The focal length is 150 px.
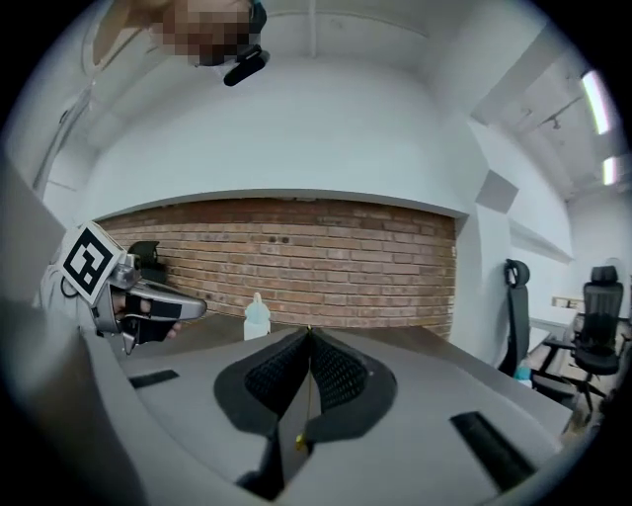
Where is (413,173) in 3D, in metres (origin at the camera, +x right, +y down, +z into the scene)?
(0.512, -0.429, 0.648)

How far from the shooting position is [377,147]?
2.170 ft

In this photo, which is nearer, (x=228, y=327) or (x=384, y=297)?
(x=228, y=327)

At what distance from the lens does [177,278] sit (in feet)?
2.499

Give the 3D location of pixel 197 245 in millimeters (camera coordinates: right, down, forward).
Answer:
(-722, -58, 779)

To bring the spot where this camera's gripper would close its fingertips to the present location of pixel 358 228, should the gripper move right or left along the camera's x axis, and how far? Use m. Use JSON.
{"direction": "right", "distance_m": 0.235}

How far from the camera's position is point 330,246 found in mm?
764

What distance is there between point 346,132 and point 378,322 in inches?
40.74

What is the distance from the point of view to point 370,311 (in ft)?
2.387

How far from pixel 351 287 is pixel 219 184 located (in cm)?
87.2

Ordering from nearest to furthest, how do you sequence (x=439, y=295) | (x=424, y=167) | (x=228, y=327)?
(x=228, y=327), (x=424, y=167), (x=439, y=295)

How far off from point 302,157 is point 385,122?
58.0cm

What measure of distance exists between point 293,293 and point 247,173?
2.152 feet

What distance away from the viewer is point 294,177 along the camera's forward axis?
65.7 cm

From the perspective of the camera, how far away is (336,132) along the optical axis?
2.203 feet

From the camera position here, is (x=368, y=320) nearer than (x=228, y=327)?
No

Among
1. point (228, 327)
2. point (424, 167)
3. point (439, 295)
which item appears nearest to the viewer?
point (228, 327)

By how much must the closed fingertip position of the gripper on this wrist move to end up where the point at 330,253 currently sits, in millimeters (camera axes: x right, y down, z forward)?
(81, -61, 654)

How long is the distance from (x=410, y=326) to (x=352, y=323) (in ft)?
1.113

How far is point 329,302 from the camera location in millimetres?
739

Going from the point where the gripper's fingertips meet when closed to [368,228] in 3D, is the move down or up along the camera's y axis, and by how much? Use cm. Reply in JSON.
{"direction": "up", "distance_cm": 19.3}

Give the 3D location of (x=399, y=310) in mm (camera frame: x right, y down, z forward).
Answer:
(452, 302, 722)

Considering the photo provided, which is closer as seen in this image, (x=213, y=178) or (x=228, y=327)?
(x=228, y=327)

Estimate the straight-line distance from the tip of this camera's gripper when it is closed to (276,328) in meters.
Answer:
0.671

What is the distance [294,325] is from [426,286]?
75.9 cm

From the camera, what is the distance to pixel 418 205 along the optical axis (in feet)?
2.199

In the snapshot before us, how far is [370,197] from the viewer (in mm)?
674
